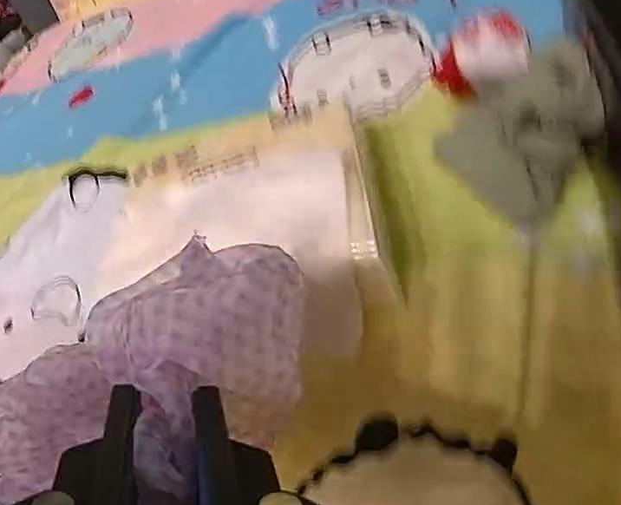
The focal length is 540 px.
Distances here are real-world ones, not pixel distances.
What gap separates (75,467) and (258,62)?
1.068 feet

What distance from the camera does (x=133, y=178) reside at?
0.256 meters

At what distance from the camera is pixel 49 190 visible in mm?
360

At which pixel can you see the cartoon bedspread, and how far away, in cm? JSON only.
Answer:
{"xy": [599, 396], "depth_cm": 17.8}

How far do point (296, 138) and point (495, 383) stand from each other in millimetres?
129

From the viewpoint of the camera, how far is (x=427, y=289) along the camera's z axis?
0.739 ft

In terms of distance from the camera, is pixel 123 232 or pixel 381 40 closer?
pixel 123 232

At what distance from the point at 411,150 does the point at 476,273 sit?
7.8 centimetres

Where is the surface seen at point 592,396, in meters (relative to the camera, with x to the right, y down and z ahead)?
(0.111, 0.052, 0.178)

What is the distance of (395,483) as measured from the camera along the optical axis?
0.605 feet

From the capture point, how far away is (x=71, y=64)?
0.460 m

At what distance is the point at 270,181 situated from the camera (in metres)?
0.211

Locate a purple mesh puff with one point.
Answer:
(201,310)

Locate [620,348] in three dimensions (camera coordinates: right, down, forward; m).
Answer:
(0.126, 0.035, 0.184)

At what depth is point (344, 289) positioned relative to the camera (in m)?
0.199

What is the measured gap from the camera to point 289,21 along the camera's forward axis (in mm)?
372

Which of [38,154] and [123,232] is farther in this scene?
[38,154]

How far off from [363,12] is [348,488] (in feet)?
0.984

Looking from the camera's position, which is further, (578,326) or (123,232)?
(123,232)
